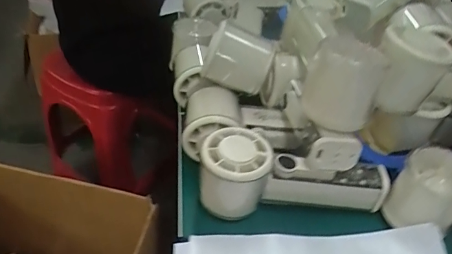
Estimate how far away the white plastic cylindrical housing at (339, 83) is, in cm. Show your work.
Opposite edges: (356, 39), (324, 128)
Actual span ≈ 7.6 cm
Apparent span = √((356 - 324)² + (128 - 39)²) = 95 px
Focal length ≈ 410 px
Distance = focal length × actual span / apparent span = 410 × 7.6 / 95 = 32.8 cm
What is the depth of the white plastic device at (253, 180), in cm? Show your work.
Opposite edges: (199, 173), (387, 173)
Actual span ≈ 15.9 cm
Apparent span = 387 - 199 = 188 px
Distance = focal length × actual span / apparent span = 410 × 15.9 / 188 = 34.7 cm
